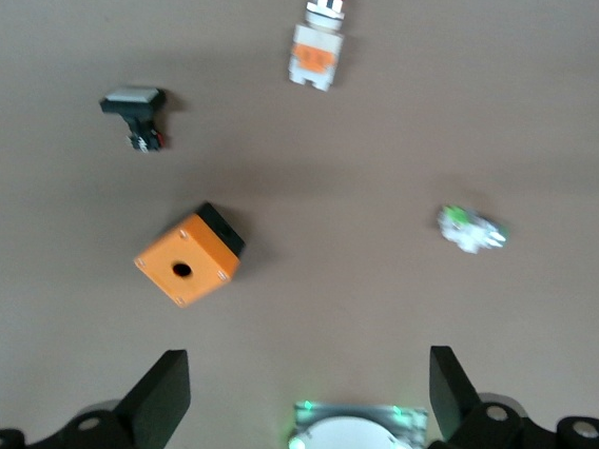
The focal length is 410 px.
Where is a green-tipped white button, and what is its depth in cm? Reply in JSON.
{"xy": [472, 229], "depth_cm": 40.9}
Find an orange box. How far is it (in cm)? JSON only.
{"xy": [188, 258], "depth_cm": 41.8}
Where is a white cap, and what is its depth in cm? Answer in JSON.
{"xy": [317, 55], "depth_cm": 34.8}
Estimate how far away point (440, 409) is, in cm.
13.4
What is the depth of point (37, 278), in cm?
53.0
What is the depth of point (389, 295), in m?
0.50
